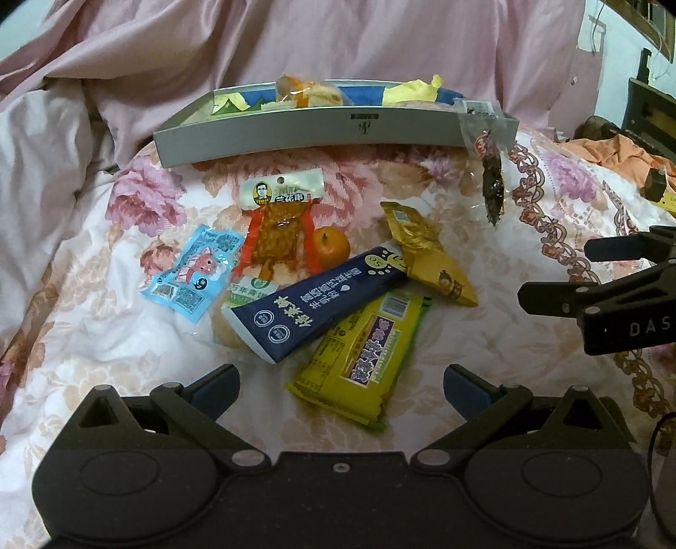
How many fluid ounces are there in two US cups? 16 fluid ounces
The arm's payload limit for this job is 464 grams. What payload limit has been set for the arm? 464 grams
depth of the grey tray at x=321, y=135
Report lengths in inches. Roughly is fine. About 9 inches
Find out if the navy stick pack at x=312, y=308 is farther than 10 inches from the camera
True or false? False
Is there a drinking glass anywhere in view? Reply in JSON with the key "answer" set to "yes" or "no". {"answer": "no"}
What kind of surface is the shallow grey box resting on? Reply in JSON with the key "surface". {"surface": "floral-patterned fabric"}
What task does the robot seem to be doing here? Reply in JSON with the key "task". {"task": "picking up packaged snacks and sorting them into a box"}
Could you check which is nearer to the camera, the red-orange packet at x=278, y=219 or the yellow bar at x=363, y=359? The yellow bar
